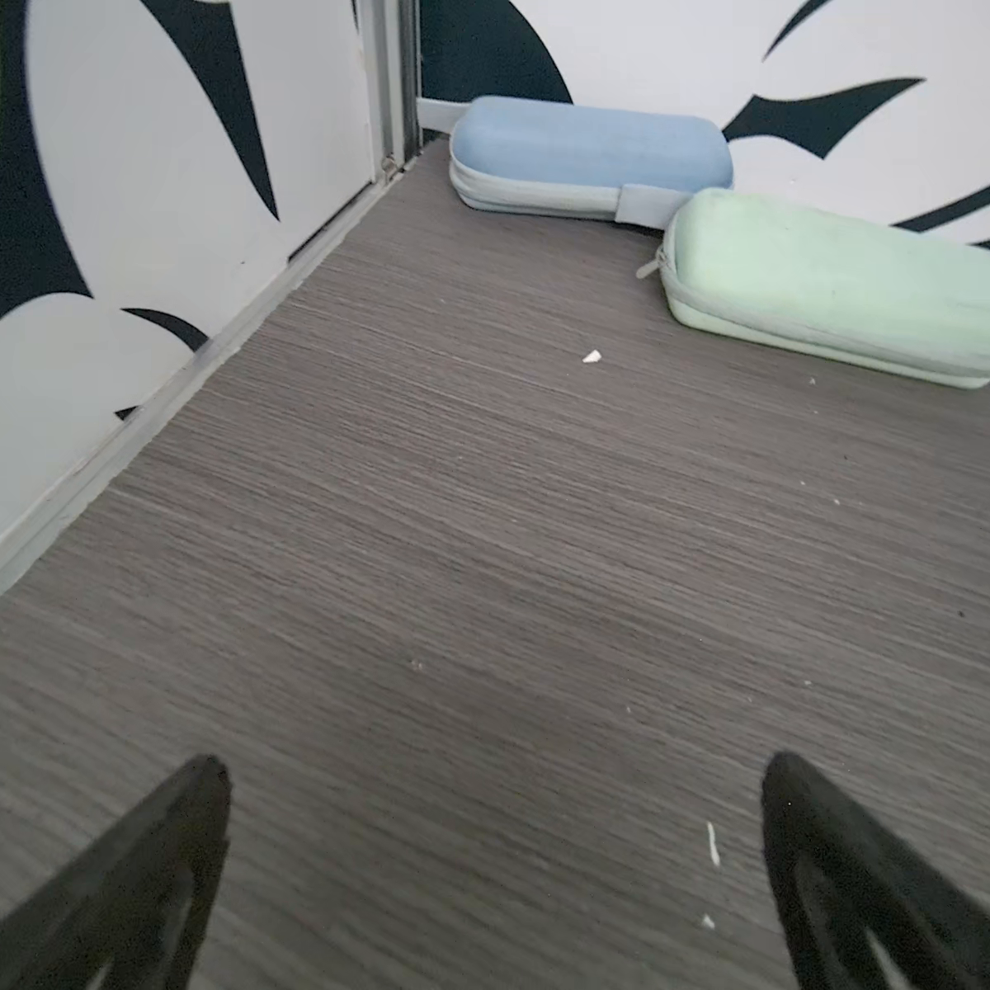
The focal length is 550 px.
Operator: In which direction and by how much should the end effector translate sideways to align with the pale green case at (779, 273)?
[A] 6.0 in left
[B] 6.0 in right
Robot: [B] 6.0 in right
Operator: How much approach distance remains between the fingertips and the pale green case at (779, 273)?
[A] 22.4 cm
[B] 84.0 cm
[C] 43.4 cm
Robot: [A] 22.4 cm
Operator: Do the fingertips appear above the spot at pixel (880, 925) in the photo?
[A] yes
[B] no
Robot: [A] yes
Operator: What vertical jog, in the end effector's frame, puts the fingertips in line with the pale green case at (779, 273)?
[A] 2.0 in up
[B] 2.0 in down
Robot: [A] 2.0 in up
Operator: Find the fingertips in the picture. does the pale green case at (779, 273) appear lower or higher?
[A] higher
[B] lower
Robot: [A] higher
